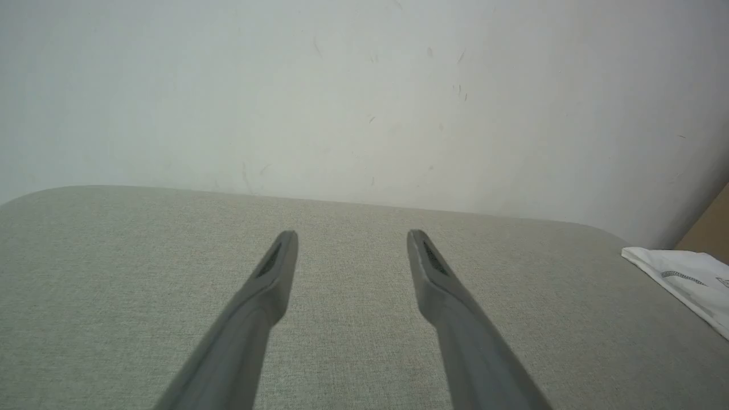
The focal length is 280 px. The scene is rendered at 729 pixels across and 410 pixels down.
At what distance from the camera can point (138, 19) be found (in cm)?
40.9

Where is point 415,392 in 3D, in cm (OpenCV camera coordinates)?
(3.7, 13.7, 19.4)

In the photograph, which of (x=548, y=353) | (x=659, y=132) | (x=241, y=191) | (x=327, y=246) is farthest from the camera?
(x=659, y=132)

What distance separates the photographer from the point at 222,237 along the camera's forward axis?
306 mm

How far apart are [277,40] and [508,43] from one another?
41.6 cm

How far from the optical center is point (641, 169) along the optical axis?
0.705 meters

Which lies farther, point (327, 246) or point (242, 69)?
point (242, 69)

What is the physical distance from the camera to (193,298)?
230 mm

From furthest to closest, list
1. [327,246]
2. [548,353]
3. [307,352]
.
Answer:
[327,246], [548,353], [307,352]

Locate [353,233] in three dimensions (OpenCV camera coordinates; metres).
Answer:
(-0.012, 0.046, 0.352)

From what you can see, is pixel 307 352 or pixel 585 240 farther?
pixel 585 240

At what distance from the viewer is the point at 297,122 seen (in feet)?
1.709

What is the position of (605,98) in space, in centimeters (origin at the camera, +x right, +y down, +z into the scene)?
(53.3, -21.7, 59.6)

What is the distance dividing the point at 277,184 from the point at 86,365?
422mm

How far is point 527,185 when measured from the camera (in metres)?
0.670

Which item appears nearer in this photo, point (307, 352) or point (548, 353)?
point (307, 352)

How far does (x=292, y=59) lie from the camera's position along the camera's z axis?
47.1cm

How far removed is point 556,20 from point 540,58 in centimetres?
6.9

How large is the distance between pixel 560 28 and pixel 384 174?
435mm

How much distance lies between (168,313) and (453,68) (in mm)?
553

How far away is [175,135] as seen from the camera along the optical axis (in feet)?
1.635

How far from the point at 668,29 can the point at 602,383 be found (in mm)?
747

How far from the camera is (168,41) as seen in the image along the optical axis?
0.429m
